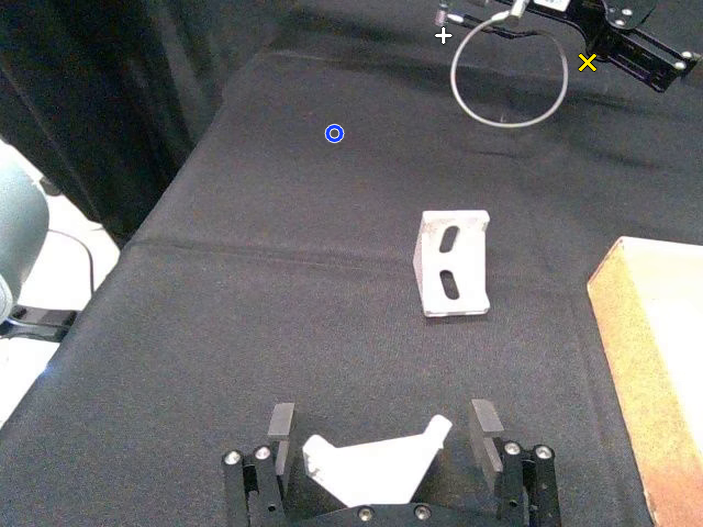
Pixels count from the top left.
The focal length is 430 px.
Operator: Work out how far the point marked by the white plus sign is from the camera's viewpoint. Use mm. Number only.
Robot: 477
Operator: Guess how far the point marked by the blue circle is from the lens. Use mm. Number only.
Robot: 343
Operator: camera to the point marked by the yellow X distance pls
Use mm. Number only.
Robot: 454
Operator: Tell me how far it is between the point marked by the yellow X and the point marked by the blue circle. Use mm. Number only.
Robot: 307
